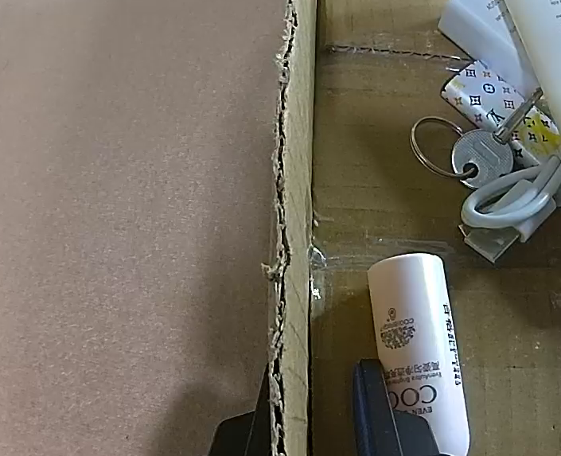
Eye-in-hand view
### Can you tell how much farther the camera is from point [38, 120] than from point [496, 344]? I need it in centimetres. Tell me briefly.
Point [38, 120] sits 4.5 cm further back.

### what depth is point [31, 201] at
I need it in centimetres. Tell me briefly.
Roughly 16.0 cm from the viewpoint.

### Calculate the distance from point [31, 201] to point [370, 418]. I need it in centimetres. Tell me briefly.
Estimated: 13.6 cm.

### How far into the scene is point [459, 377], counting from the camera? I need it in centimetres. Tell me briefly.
I'd say 10.8 cm.

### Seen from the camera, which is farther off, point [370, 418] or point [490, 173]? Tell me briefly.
Point [490, 173] is deeper.

